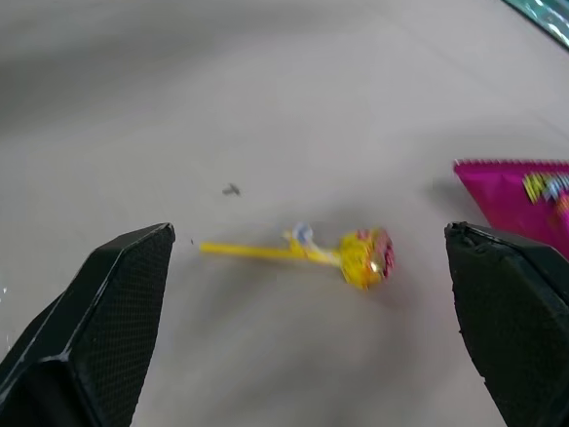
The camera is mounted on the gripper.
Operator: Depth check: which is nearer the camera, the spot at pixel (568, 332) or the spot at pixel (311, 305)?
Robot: The spot at pixel (568, 332)
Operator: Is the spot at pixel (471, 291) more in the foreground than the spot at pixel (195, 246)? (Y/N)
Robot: Y
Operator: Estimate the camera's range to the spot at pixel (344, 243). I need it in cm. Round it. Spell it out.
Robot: Sixteen centimetres
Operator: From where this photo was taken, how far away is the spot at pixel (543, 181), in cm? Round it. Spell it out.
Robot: Sixteen centimetres
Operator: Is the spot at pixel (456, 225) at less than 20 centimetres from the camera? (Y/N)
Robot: Y
